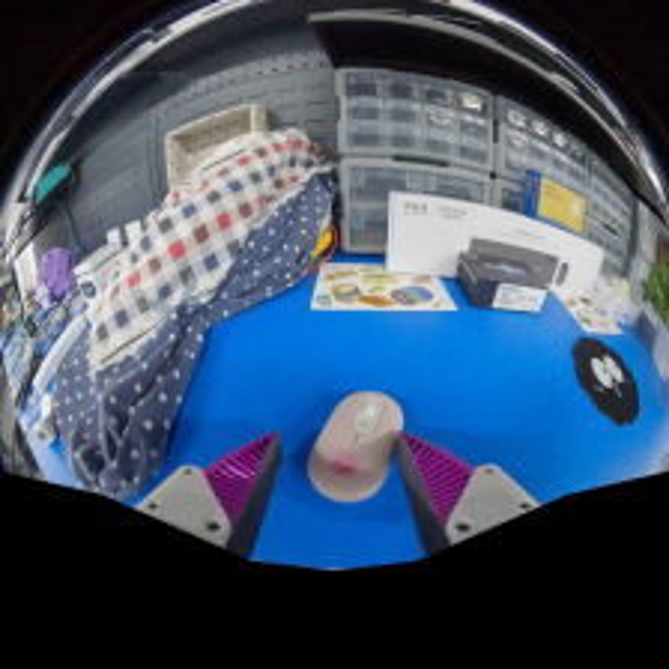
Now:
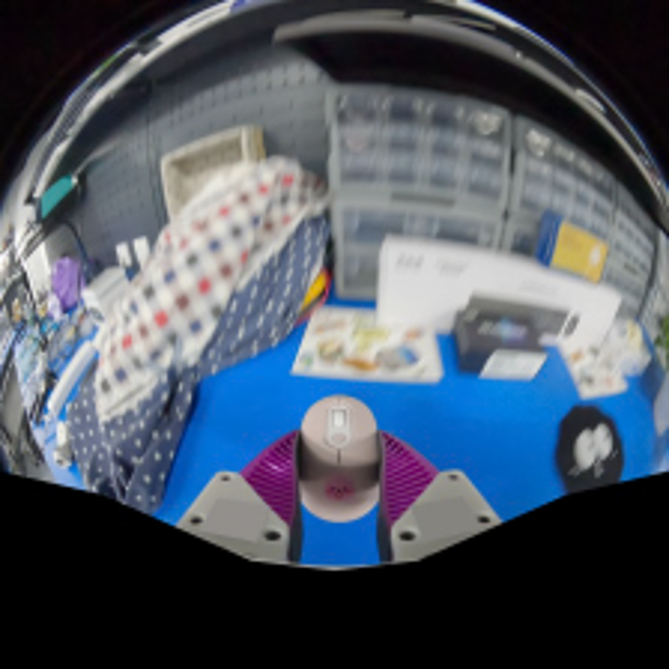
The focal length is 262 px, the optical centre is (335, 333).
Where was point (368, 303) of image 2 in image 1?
[374, 256]
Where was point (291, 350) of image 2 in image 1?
[306, 293]
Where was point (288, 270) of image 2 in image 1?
[302, 216]
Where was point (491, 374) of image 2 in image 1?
[500, 308]
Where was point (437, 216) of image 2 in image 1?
[434, 175]
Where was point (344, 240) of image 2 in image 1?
[351, 197]
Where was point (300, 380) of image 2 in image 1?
[319, 314]
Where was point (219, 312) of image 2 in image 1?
[237, 249]
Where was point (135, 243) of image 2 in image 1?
[127, 226]
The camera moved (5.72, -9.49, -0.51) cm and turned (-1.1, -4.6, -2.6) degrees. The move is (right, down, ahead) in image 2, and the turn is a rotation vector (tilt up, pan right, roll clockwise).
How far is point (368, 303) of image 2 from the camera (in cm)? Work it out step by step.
Match in image 1: (374, 256)
Lens distortion: small
Corrected for the turn = (374, 256) rotated by (1.1, 4.6, 2.6) degrees = (400, 252)
Shift in y = 252 - 303 = -51 px
Pixels from centre = 252 - 333 = -81 px
Depth = (focal length * move down - pixels from centre * move ahead) / shift = (262 * (-9.49) - (-81) * (-0.51)) / (-51) = (-2486.38 - 41.31) / (-51) = -2527.69 / (-51) = 49.6 cm
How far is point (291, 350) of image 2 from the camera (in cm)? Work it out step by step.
Match in image 1: (306, 293)
Lens distortion: small
Corrected for the turn = (306, 293) rotated by (1.1, 4.6, 2.6) degrees = (329, 287)
Shift in y = 287 - 350 = -63 px
Pixels from centre = 287 - 333 = -46 px
Depth = (focal length * move down - pixels from centre * move ahead) / shift = (262 * (-9.49) - (-46) * (-0.51)) / (-63) = (-2486.38 - 23.46) / (-63) = -2509.84 / (-63) = 39.8 cm
